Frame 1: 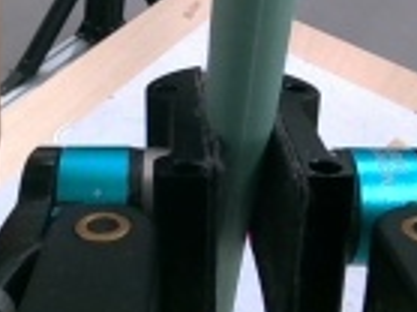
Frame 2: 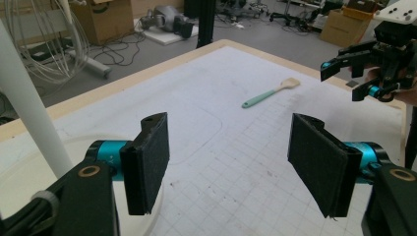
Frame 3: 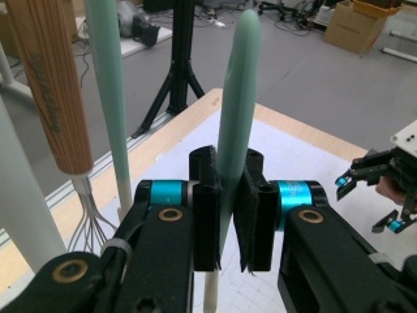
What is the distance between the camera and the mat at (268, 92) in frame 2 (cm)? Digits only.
48.9

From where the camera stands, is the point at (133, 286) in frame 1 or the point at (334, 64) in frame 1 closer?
point at (133, 286) in frame 1

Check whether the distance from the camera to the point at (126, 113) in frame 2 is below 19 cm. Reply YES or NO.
NO

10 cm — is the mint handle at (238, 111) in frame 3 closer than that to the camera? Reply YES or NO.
YES

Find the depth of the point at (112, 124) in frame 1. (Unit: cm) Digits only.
60.4

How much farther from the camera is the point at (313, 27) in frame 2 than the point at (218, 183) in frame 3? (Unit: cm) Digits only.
310.3

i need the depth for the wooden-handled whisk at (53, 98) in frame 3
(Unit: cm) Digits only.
11.9

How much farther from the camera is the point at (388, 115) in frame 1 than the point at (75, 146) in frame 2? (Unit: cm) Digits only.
37.8

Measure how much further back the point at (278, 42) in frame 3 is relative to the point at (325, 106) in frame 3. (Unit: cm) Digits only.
76.8

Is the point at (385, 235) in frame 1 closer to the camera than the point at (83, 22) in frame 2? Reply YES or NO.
YES

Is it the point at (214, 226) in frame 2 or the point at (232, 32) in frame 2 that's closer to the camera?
point at (214, 226) in frame 2

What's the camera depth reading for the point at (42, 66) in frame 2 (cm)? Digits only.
171.5

